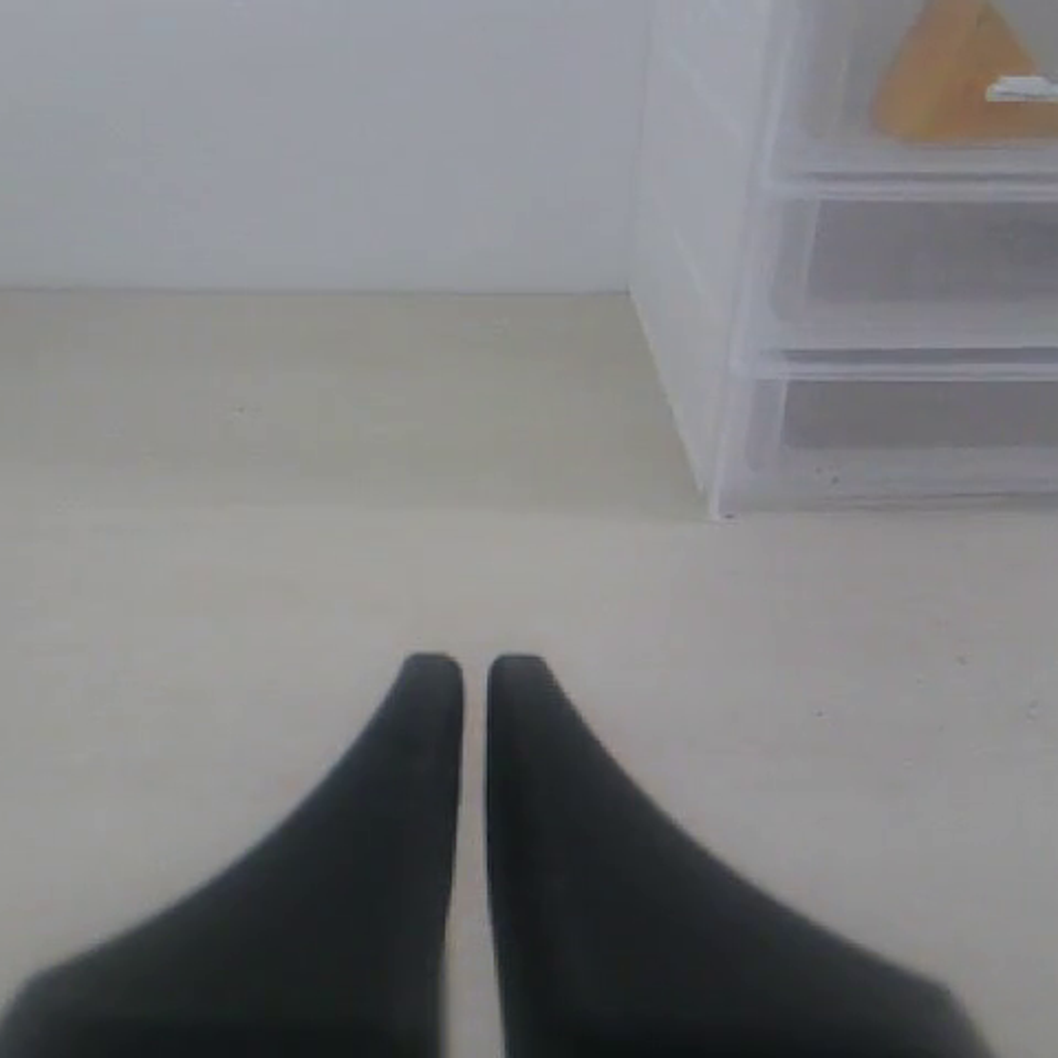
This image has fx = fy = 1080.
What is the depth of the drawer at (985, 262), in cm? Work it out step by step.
Real span ≈ 5.4 cm
Edges: (985, 203), (985, 333)
Span in the image = 333 − 203 = 130 px
Distance = focal length × real span / span in the image = 1080 × 5.4 / 130 = 44.9 cm
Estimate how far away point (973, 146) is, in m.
0.402
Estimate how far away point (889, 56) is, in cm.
38.5
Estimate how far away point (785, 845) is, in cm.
32.6
